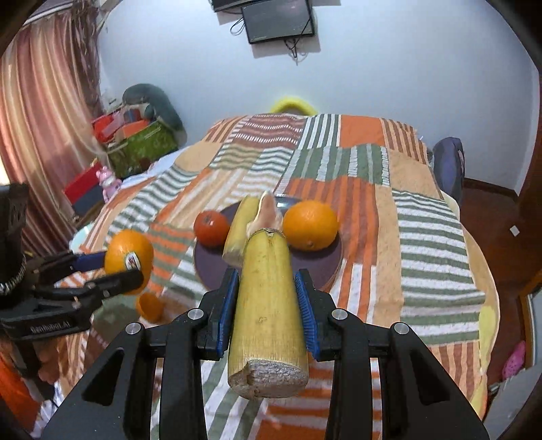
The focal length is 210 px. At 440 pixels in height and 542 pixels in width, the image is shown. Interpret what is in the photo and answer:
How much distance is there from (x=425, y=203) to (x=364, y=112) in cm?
107.7

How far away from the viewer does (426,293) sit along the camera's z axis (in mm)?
182

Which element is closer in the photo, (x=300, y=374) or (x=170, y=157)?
(x=300, y=374)

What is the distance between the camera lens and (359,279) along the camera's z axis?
8.79 inches

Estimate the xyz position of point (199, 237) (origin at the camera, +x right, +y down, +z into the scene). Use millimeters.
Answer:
(-88, 17, 271)

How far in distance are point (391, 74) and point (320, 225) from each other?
1.263 meters

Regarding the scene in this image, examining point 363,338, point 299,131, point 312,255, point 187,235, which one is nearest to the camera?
point 363,338

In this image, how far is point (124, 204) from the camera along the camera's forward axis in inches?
15.55

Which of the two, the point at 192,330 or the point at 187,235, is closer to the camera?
the point at 192,330

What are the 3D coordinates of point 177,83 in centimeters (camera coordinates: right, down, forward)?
(-66.5, -107.3, 122.8)

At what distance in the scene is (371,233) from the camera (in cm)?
26.0

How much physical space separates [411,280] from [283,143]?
420mm

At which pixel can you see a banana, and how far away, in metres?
(268, 305), 0.088 metres

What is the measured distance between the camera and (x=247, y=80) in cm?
113.6

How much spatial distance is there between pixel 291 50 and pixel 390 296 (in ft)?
4.372

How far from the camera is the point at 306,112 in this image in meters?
1.176

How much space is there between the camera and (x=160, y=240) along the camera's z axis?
32.4 centimetres

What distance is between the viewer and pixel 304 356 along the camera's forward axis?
0.239 feet
